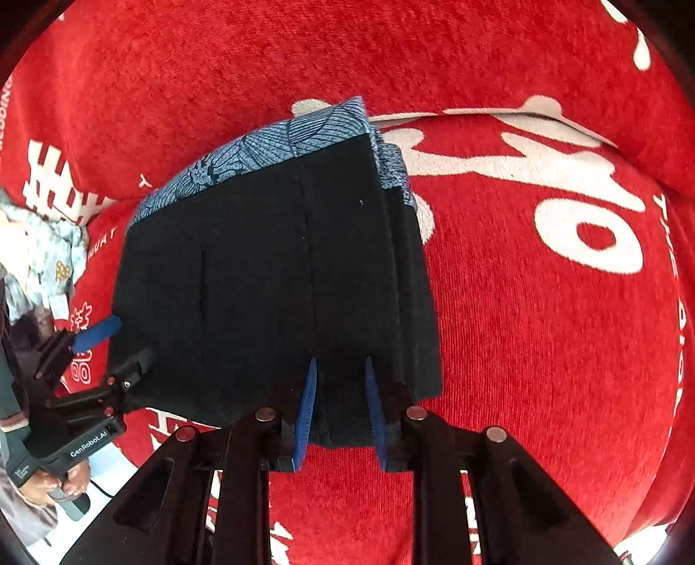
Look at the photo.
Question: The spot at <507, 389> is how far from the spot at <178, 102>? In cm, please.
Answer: About 32.2cm.

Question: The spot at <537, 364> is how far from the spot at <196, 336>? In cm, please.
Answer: About 21.5cm.

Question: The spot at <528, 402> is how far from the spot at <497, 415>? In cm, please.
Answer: About 2.3cm.

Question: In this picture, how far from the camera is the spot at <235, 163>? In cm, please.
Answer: About 15.6cm.

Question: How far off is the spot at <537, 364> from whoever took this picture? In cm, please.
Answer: About 12.9cm.

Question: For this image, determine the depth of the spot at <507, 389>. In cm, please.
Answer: About 13.3cm.

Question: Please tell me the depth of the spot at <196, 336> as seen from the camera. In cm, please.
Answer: About 15.1cm.

